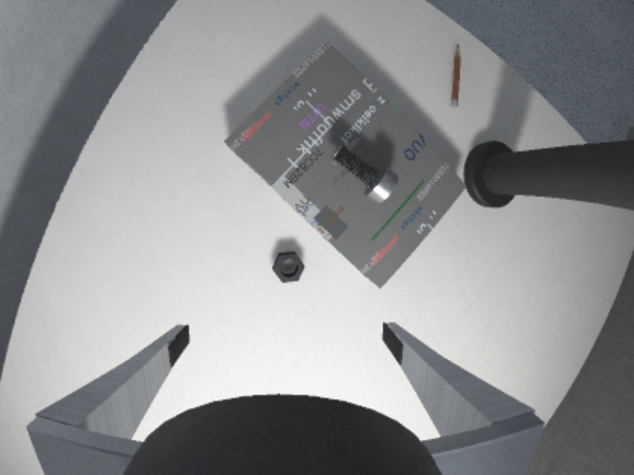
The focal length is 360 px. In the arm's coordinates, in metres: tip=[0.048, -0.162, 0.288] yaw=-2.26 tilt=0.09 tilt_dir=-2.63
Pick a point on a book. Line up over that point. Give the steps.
Book: at (323, 186)
Where the gripper would land: (268, 245)
Error right in the image ≈ 0.057 m
Error up in the image ≈ 0.068 m
Image right, in the arm's axes = (cos(yaw), sin(yaw)) = (cos(-2.26), sin(-2.26)) = (-0.636, -0.772)
Image up, in the arm's axes = (-sin(yaw), cos(yaw)) = (0.772, -0.636)
Move = error right × image right + error up × image up = 0.057 × (-0.636, -0.772) + 0.068 × (0.772, -0.636) = (0.016, -0.087) m
Goal = tip + move = (0.048, -0.162) + (0.016, -0.087) = (0.064, -0.249) m
Length of the move = √(0.016² + (-0.087)²) = 0.088 m
Already lined up (within 0.02 m)? 0.088 ≥ 0.02, so no
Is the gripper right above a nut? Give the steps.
Nut: at (294, 274)
Where the gripper would land: (268, 245)
Error right in the image ≈ 0.027 m
Error up in the image ≈ -0.032 m
Image right, in the arm's axes = (cos(yaw), sin(yaw)) = (cos(-2.26), sin(-2.26)) = (-0.636, -0.772)
Image up, in the arm's axes = (-sin(yaw), cos(yaw)) = (0.772, -0.636)
Move = error right × image right + error up × image up = 0.027 × (-0.636, -0.772) + (-0.032) × (0.772, -0.636) = (-0.042, 0.000) m
Goal = tip + move = (0.048, -0.162) + (-0.042, 0.000) = (0.006, -0.162) m
Length of the move = √((-0.042)² + 0.000²) = 0.042 m
Lined up (within 0.02 m)? 0.042 ≥ 0.02, so no
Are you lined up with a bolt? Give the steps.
Bolt: at (374, 179)
Where the gripper would land: (268, 245)
Error right in the image ≈ 0.107 m
Error up in the image ≈ 0.075 m
Image right, in the arm's axes = (cos(yaw), sin(yaw)) = (cos(-2.26), sin(-2.26)) = (-0.636, -0.772)
Image up, in the arm's axes = (-sin(yaw), cos(yaw)) = (0.772, -0.636)
Move = error right × image right + error up × image up = 0.107 × (-0.636, -0.772) + 0.075 × (0.772, -0.636) = (-0.010, -0.130) m
Goal = tip + move = (0.048, -0.162) + (-0.010, -0.130) = (0.038, -0.292) m
Length of the move = √((-0.010)² + (-0.130)²) = 0.130 m
Lined up (within 0.02 m)? 0.130 ≥ 0.02, so no
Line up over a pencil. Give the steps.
Pencil: at (456, 79)
Where the gripper would land: (268, 245)
Error right in the image ≈ 0.245 m
Error up in the image ≈ 0.210 m
Image right, in the arm's axes = (cos(yaw), sin(yaw)) = (cos(-2.26), sin(-2.26)) = (-0.636, -0.772)
Image up, in the arm's axes = (-sin(yaw), cos(yaw)) = (0.772, -0.636)
Move = error right × image right + error up × image up = 0.245 × (-0.636, -0.772) + 0.210 × (0.772, -0.636) = (0.006, -0.323) m
Goal = tip + move = (0.048, -0.162) + (0.006, -0.323) = (0.054, -0.485) m
Length of the move = √(0.006² + (-0.323)²) = 0.323 m
Already lined up (within 0.02 m)? 0.323 ≥ 0.02, so no
